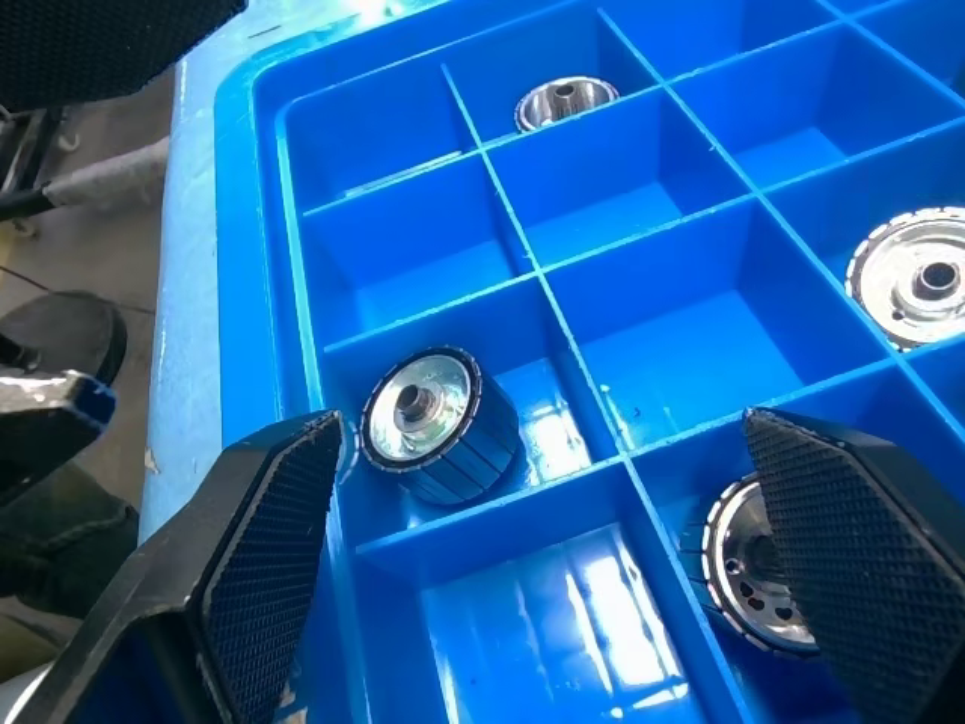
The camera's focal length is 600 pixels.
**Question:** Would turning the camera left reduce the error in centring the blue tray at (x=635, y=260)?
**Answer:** no

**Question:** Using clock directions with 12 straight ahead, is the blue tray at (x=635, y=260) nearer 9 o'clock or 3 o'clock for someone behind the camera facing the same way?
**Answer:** 3 o'clock

